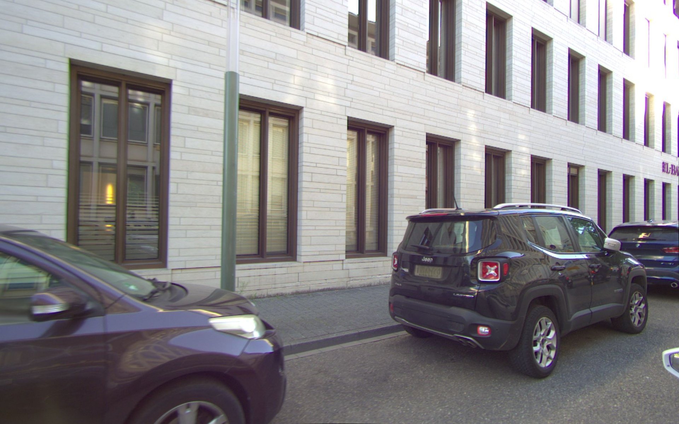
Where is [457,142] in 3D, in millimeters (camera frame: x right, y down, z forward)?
(3198, -1910, 9612)

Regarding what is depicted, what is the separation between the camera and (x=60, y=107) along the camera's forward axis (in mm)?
4939

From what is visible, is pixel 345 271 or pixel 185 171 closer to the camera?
pixel 185 171

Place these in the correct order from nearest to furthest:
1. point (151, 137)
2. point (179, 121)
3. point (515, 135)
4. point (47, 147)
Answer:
point (47, 147) < point (179, 121) < point (151, 137) < point (515, 135)

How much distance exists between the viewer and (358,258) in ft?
25.4

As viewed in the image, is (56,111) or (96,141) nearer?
(56,111)

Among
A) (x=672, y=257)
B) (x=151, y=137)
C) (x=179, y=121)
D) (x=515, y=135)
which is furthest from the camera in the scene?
(x=515, y=135)

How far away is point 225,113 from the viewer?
4312 mm

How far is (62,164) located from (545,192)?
13328 mm

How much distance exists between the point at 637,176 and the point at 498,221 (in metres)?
18.0

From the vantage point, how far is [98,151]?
968 cm

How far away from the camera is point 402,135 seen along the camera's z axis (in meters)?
8.53

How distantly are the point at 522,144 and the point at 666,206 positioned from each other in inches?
542

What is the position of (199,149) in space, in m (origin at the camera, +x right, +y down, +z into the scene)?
(-2.43, -1.06, 5.94)

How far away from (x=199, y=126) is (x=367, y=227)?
14.0 ft

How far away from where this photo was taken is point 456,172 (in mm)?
9648

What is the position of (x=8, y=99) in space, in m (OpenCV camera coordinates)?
(-4.45, -1.48, 4.65)

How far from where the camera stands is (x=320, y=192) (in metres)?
7.21

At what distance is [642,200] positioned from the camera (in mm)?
17543

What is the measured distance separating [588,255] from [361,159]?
15.9 ft

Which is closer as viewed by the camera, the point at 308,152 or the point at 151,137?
the point at 308,152

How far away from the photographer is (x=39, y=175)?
481 centimetres

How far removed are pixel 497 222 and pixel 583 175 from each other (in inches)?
507
